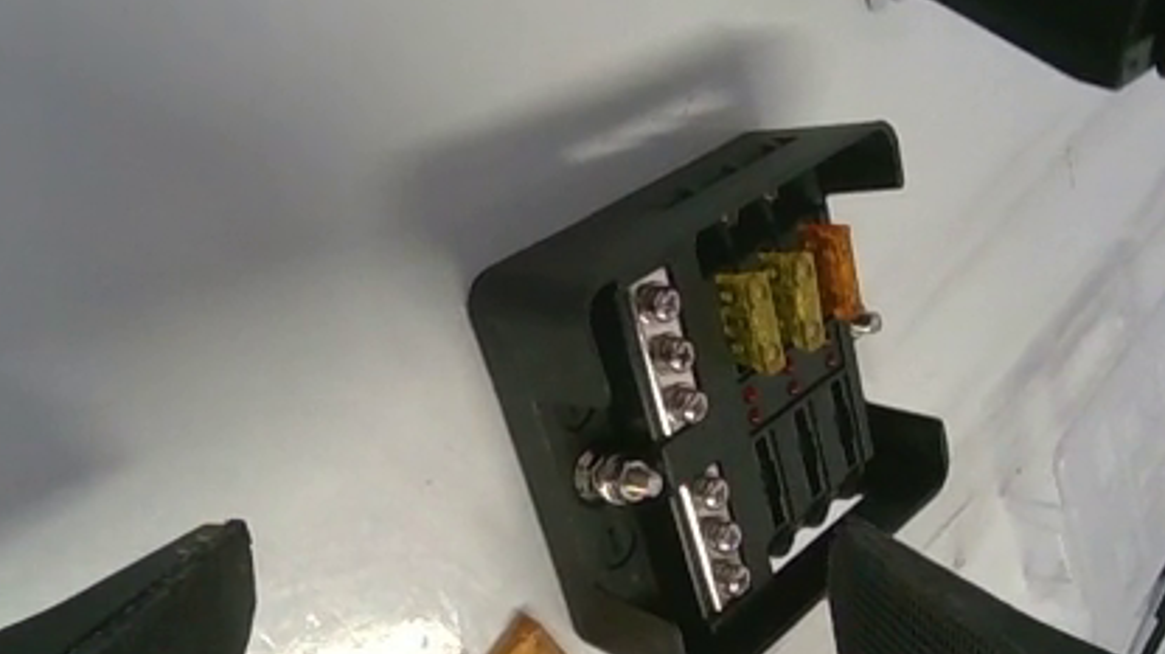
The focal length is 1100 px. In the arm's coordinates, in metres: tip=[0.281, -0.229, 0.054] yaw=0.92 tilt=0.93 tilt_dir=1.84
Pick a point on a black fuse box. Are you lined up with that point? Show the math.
Black fuse box: at (697, 433)
Where the gripper would land if lowered vertically: (325, 471)
Error right in the picture ≈ 0.062 m
Error up in the picture ≈ 0.002 m
Picture right, in the arm's axes = (cos(yaw), sin(yaw)) = (cos(0.92), sin(0.92)) = (0.606, 0.796)
Picture up, in the arm's axes = (-sin(yaw), cos(yaw)) = (-0.796, 0.606)
Move = error right × picture right + error up × picture up = 0.062 × (0.606, 0.796) + 0.002 × (-0.796, 0.606) = (0.036, 0.051) m
Target = tip + move = (0.281, -0.229) + (0.036, 0.051) = (0.317, -0.178) m
Distance to move = √(0.036² + 0.051²) = 0.062 m
Lined up (within 0.02 m)? 0.062 ≥ 0.02, so no
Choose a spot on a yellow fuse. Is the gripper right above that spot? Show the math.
Yellow fuse: at (748, 301)
Where the gripper would land if lowered vertically: (325, 471)
Error right in the picture ≈ 0.069 m
Error up in the picture ≈ 0.027 m
Picture right, in the arm's axes = (cos(yaw), sin(yaw)) = (cos(0.92), sin(0.92)) = (0.606, 0.796)
Picture up, in the arm's axes = (-sin(yaw), cos(yaw)) = (-0.796, 0.606)
Move = error right × picture right + error up × picture up = 0.069 × (0.606, 0.796) + 0.027 × (-0.796, 0.606) = (0.020, 0.071) m
Target = tip + move = (0.281, -0.229) + (0.020, 0.071) = (0.301, -0.158) m
Distance to move = √(0.020² + 0.071²) = 0.074 m
Lined up (within 0.02 m)? 0.074 ≥ 0.02, so no
